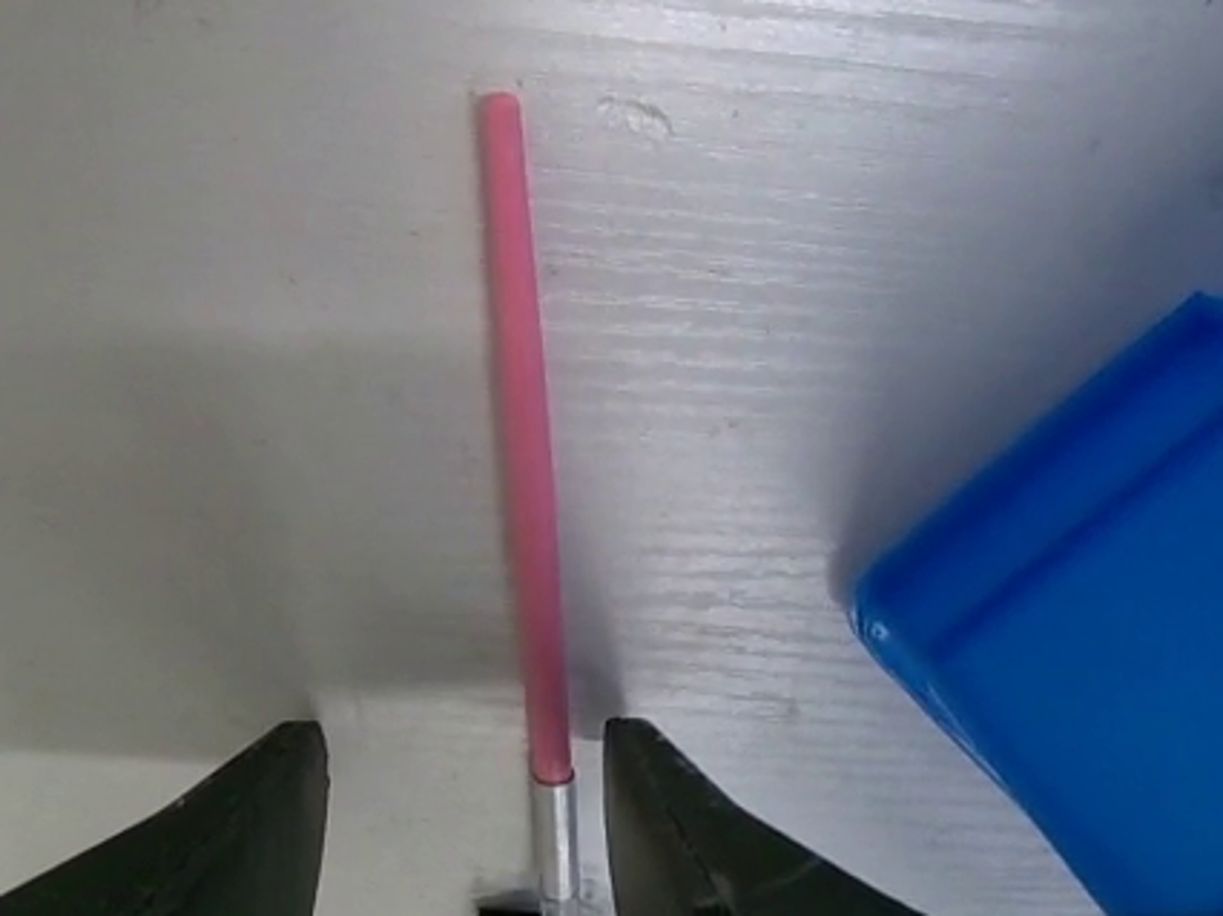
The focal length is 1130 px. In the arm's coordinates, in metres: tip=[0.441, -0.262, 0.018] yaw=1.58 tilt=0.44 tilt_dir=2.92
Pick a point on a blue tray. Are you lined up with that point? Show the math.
Blue tray: at (1152, 615)
Going straight down, the gripper lands at: (454, 736)
Offset right in the image ~ 0.066 m
Offset up in the image ~ 0.031 m
Image right, in the arm's axes = (cos(yaw), sin(yaw)) = (cos(1.58), sin(1.58)) = (-0.009, 1.000)
Image up, in the arm's axes = (-sin(yaw), cos(yaw)) = (-1.000, -0.009)
Move = offset right * image right + offset up * image up = 0.066 * (-0.009, 1.000) + 0.031 * (-1.000, -0.009) = (-0.032, 0.066) m
Goal = tip + move = (0.441, -0.262) + (-0.032, 0.066) = (0.409, -0.196) m
Distance to move = sqrt((-0.032)**2 + 0.066**2) = 0.073 m
Lined up (within 0.02 m)? 0.073 >= 0.02, so no
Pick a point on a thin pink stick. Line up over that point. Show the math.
Thin pink stick: at (500, 113)
Going straight down, the gripper lands at: (454, 736)
Offset right in the image ~ 0.007 m
Offset up in the image ~ 0.076 m
Image right, in the arm's axes = (cos(yaw), sin(yaw)) = (cos(1.58), sin(1.58)) = (-0.009, 1.000)
Image up, in the arm's axes = (-sin(yaw), cos(yaw)) = (-1.000, -0.009)
Move = offset right * image right + offset up * image up = 0.007 * (-0.009, 1.000) + 0.076 * (-1.000, -0.009) = (-0.076, 0.006) m
Goal = tip + move = (0.441, -0.262) + (-0.076, 0.006) = (0.365, -0.256) m
Distance to move = sqrt((-0.076)**2 + 0.006**2) = 0.076 m
Lined up before the move (within 0.02 m)? 0.076 >= 0.02, so no
